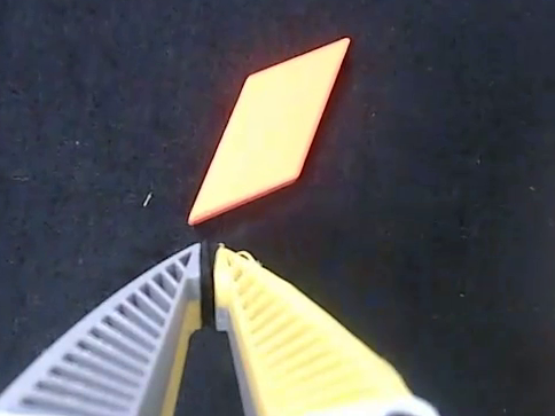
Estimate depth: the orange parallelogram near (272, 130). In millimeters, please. Estimated at 164mm.
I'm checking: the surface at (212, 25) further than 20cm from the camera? No
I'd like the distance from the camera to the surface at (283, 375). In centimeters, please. 9.1cm or so.
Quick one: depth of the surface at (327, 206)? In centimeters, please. Depth: 16.2cm.
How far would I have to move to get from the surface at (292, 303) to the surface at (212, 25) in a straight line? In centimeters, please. They're about 10.2cm apart.
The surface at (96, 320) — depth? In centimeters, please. The surface at (96, 320) sits about 9.7cm away.
